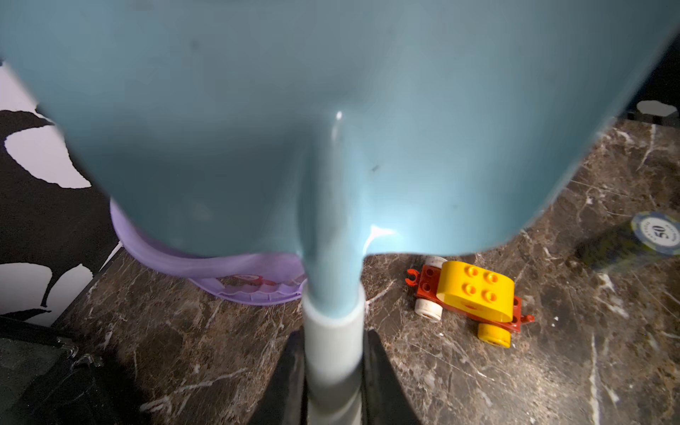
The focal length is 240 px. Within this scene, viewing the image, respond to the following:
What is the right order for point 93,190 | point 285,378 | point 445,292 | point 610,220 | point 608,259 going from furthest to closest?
1. point 93,190
2. point 610,220
3. point 608,259
4. point 445,292
5. point 285,378

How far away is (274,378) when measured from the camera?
0.070 metres

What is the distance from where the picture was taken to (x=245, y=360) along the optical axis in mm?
277

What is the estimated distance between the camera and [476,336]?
255mm

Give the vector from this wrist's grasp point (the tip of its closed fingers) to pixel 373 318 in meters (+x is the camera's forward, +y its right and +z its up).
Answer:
(0.182, 0.045, -0.073)

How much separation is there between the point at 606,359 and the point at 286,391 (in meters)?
0.335

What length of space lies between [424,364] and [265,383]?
0.174 meters

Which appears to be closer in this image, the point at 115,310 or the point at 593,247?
the point at 593,247

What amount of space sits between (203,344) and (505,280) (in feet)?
1.110

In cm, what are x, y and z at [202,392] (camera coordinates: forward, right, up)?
(26.8, -14.8, -19.7)

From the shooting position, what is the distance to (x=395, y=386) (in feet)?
0.212

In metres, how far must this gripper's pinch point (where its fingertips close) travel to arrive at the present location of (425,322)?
0.214

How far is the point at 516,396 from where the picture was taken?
0.744 ft

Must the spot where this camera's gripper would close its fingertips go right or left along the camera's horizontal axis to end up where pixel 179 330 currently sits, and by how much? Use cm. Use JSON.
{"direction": "left", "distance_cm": 19.8}

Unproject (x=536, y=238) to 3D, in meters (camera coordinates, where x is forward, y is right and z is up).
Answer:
(0.292, 0.249, -0.038)

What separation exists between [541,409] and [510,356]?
0.042 m

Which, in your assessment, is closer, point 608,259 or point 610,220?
point 608,259

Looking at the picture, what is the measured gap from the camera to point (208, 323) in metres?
0.304

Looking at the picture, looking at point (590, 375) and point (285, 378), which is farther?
point (590, 375)

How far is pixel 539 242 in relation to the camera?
289 mm

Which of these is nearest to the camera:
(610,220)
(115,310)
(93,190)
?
(610,220)

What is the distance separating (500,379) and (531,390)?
2.6 cm

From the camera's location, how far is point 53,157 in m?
0.308

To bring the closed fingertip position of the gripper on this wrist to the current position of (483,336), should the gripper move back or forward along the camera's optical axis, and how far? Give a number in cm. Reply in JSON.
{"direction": "forward", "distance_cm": 14.3}

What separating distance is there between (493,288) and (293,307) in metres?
0.217

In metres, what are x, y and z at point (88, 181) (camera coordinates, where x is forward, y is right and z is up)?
(0.348, -0.359, 0.033)

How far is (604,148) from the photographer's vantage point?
0.336m
